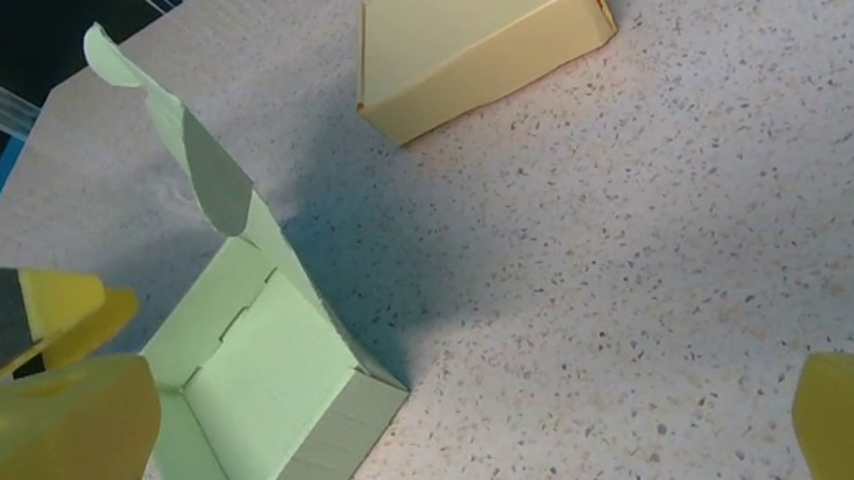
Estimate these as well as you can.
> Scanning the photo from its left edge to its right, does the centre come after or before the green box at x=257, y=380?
After
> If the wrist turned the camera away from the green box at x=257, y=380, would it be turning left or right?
Right
